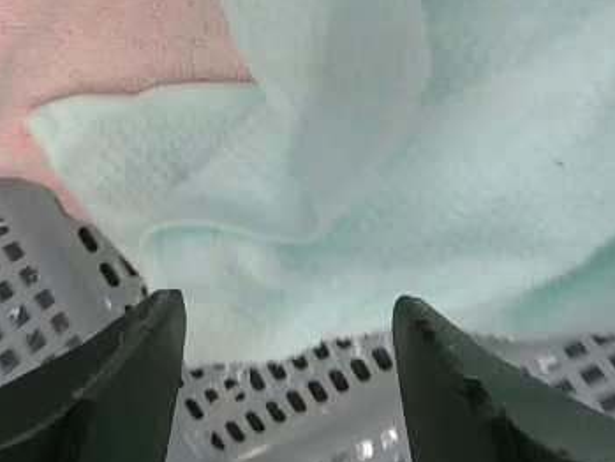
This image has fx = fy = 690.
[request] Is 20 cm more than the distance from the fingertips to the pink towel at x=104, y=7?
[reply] yes
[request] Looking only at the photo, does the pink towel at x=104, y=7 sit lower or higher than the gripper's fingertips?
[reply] higher
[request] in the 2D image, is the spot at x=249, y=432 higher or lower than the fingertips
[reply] lower
